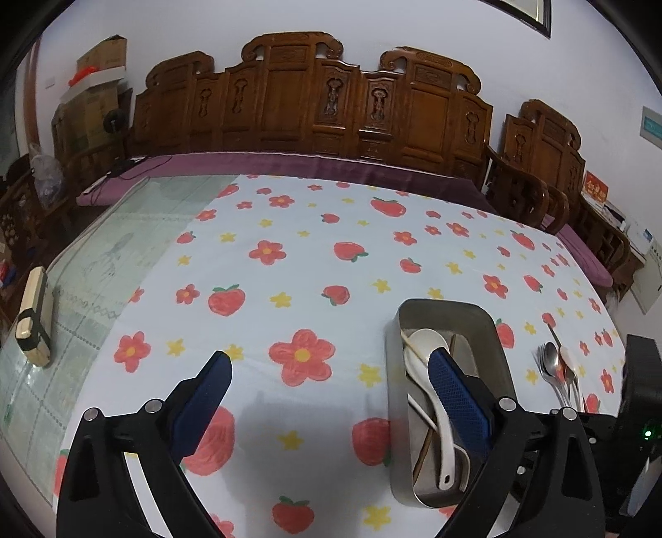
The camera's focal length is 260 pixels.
**What's the straight distance from point (207,274) over to point (334,133)?
(A) 340 centimetres
(B) 229 centimetres
(C) 154 centimetres
(D) 104 centimetres**
(D)

**What's the straight distance from point (372,283) over to point (270,375)?
(A) 9 centimetres
(B) 19 centimetres**
(B)

**What's the straight distance from point (363,449) over to point (246,107)?
(A) 205 centimetres
(B) 141 centimetres
(C) 298 centimetres**
(B)

**Need the camera-distance difference: point (334,133) minus point (372,283).
(A) 31 centimetres
(B) 48 centimetres
(C) 21 centimetres
(D) 72 centimetres**
(D)

**Depth to point (363,449), please.
(A) 32 centimetres
(B) 20 centimetres**
(B)

**Would point (207,274) be more than 80 centimetres from the camera in this shot?
(A) Yes
(B) No**
(B)

